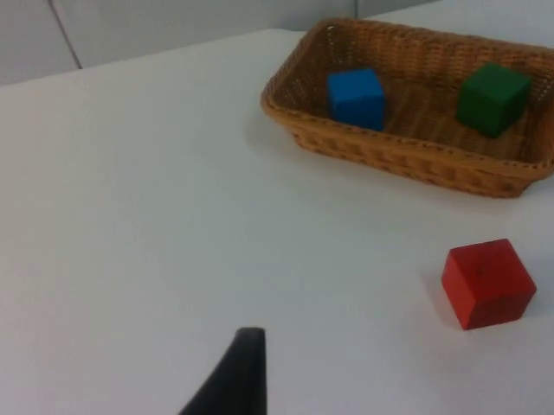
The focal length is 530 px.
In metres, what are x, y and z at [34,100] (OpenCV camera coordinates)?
(-0.313, -0.148, 0.682)

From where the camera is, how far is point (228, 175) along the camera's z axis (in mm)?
568

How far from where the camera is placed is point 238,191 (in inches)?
21.76

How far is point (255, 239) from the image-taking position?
50.9cm

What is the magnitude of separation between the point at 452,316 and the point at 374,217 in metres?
0.122

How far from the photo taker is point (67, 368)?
1.430 ft

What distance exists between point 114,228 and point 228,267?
5.07 inches

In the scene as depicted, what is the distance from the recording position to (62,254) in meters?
0.514

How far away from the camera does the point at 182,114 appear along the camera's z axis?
2.108ft

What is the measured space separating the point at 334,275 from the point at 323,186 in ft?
0.365

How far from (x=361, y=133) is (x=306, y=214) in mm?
95

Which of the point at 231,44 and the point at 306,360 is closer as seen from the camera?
the point at 306,360

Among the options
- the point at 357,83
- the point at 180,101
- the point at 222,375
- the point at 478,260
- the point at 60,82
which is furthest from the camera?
the point at 60,82

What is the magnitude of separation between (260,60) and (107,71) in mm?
205

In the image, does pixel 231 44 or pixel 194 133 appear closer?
pixel 194 133

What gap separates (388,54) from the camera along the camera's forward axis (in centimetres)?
62.6

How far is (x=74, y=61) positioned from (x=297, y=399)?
1.777 feet

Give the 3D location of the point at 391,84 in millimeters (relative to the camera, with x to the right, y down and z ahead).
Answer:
(132, -158, 631)

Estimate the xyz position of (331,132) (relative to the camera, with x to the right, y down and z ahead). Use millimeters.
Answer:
(49, -81, 510)

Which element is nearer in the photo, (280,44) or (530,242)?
(530,242)

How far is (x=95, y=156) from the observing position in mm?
603

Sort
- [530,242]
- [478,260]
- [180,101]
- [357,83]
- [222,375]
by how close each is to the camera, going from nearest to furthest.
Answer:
[222,375] → [478,260] → [530,242] → [357,83] → [180,101]

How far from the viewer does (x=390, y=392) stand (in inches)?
15.88
